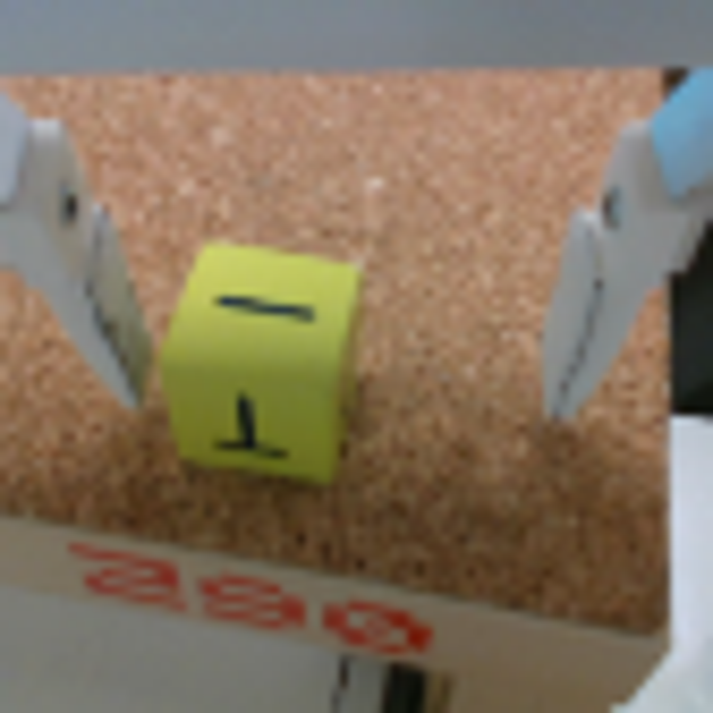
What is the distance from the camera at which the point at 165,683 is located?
10.75 inches

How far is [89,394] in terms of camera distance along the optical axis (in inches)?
7.93

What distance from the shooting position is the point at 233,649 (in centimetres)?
28.0

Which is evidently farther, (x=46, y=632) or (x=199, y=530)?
(x=46, y=632)

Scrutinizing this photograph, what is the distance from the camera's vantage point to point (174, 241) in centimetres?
23.1

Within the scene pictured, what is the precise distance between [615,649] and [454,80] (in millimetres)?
173

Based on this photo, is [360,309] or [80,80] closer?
[360,309]

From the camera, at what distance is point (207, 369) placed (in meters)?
0.163

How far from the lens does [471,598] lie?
17.4 cm

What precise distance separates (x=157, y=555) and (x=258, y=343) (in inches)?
2.15

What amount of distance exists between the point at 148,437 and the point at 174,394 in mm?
28

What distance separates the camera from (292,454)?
179mm

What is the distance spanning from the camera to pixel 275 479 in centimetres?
18.8

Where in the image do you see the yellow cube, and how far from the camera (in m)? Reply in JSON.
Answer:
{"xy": [258, 352], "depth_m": 0.162}

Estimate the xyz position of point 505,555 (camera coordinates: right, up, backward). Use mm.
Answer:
(28, -40, -179)

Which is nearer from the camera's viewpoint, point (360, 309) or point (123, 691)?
point (360, 309)

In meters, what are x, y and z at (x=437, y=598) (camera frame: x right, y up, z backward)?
(0.014, -0.047, -0.175)

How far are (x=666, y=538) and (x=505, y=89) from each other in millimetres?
149
